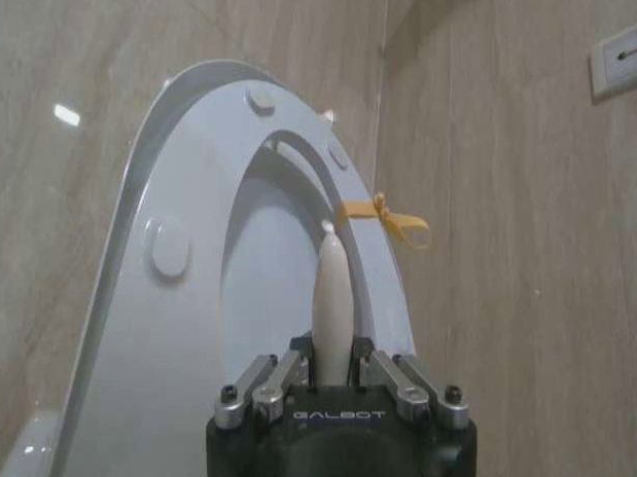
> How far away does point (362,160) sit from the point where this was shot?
I'd say 958 mm.
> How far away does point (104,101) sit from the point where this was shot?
I'd say 553 mm.
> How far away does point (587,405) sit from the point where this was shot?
I'd say 517 mm.
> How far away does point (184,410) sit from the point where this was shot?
I'd say 232 mm.
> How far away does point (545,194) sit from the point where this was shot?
I'd say 639 mm.
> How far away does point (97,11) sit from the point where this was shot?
I'd say 567 mm.
